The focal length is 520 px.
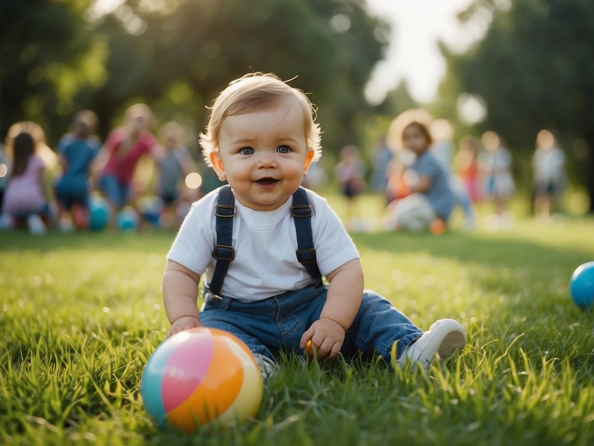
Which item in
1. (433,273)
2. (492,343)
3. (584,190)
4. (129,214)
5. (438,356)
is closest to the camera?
(438,356)

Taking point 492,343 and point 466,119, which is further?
point 466,119

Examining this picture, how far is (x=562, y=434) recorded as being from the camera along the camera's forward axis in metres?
1.50

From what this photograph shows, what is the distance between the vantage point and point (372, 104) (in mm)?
39827

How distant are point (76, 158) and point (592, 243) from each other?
342 inches

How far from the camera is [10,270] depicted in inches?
197

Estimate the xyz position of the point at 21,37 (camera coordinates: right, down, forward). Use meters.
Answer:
(-7.94, -5.35, 15.19)

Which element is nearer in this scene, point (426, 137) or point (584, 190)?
point (426, 137)

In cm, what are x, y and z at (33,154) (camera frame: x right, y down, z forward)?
(-458, -120, 916)

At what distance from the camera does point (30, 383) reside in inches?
76.0

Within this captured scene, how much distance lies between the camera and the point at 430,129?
889 centimetres

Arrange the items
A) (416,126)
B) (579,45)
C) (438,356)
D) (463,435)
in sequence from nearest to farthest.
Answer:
(463,435)
(438,356)
(416,126)
(579,45)

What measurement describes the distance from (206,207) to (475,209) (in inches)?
801

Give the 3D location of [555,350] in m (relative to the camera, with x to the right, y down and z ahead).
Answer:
(1.14, 0.56, 2.29)

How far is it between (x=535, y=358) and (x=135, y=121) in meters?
8.91

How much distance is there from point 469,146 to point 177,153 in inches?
329

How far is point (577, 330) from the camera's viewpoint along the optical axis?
8.58 feet

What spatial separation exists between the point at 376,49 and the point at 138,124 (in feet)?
82.1

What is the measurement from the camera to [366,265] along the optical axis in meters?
5.26

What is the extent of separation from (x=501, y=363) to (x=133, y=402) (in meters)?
1.45

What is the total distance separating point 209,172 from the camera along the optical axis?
424 inches

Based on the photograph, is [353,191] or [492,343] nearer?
[492,343]

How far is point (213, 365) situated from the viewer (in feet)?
5.49
